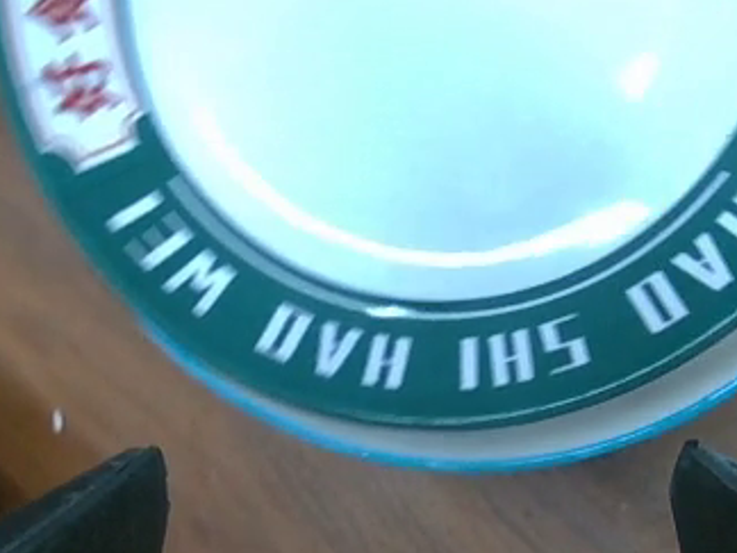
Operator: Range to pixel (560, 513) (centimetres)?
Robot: 23.0 cm.
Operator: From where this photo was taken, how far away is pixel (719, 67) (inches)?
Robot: It's 7.3 in away.
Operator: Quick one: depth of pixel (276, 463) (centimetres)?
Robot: The depth is 25.0 cm.
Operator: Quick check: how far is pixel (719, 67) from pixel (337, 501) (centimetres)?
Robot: Best guess: 14.7 cm.
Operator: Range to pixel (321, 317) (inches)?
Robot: Estimated at 8.1 in.
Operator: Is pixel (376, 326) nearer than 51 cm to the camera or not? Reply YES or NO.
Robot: YES.
